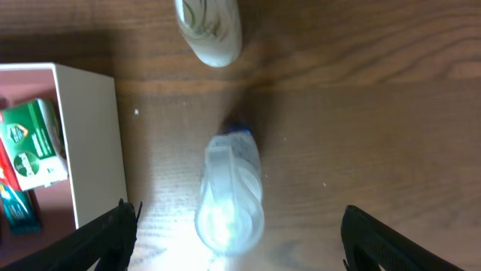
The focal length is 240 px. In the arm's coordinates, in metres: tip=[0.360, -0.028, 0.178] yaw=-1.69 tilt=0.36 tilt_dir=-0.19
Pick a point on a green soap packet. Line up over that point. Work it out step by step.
Green soap packet: at (24, 224)
Where the gripper would land: (236, 203)
Error right in the picture ≈ -0.244 m
Error up in the picture ≈ -0.085 m
Picture right, in the arm's axes = (cos(yaw), sin(yaw)) = (cos(-1.69), sin(-1.69)) = (-0.119, -0.993)
Picture up, in the arm's axes = (-sin(yaw), cos(yaw)) = (0.993, -0.119)
Move = error right × picture right + error up × picture up = -0.244 × (-0.119, -0.993) + (-0.085) × (0.993, -0.119) = (-0.055, 0.252) m
Goal = tip + move = (0.360, -0.028) + (-0.055, 0.252) = (0.305, 0.224) m
Distance to move = √((-0.055)² + 0.252²) = 0.258 m
Lined up already (within 0.02 m)? 0.258 ≥ 0.02, so no
